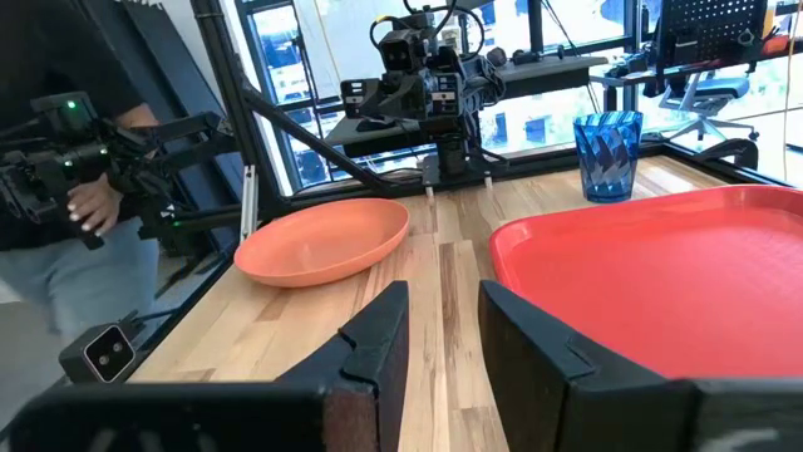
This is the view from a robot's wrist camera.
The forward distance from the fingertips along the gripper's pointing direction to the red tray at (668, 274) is 25.4 cm.
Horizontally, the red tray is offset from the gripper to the right.
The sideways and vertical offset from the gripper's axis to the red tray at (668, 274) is 23.9 cm right and 12.4 cm down.
